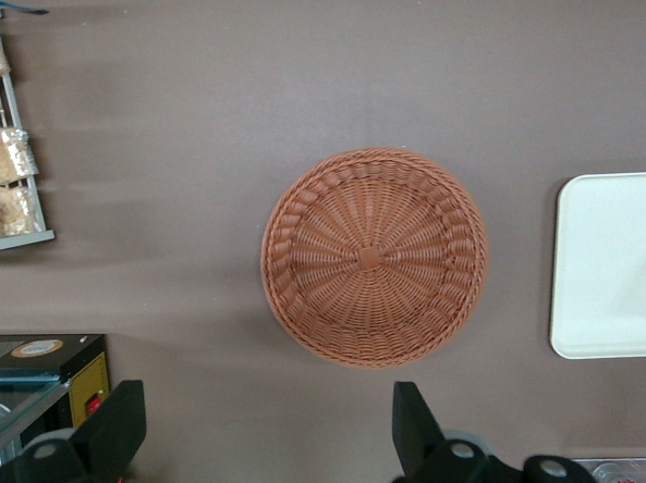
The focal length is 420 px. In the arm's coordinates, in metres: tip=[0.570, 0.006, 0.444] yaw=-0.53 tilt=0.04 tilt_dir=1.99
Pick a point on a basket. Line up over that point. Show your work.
Basket: pixel (374, 255)
Spot straight below the gripper: (304, 246)
Gap right in the image ≈ 0.098 m
Gap up in the image ≈ -0.012 m
Image right, in the arm's axes = (cos(yaw), sin(yaw)) = (cos(-0.53), sin(-0.53)) = (0.863, -0.506)
Image up, in the arm's axes = (-sin(yaw), cos(yaw)) = (0.506, 0.863)
Move = gap right × image right + gap up × image up = 0.098 × (0.863, -0.506) + (-0.012) × (0.506, 0.863) = (0.079, -0.060) m
Target = tip + move = (0.570, 0.006) + (0.079, -0.060) = (0.649, -0.054) m
Length of the move = √(0.079² + (-0.060)²) = 0.099 m
Lined up before moving (within 0.02 m)? 0.099 ≥ 0.02, so no
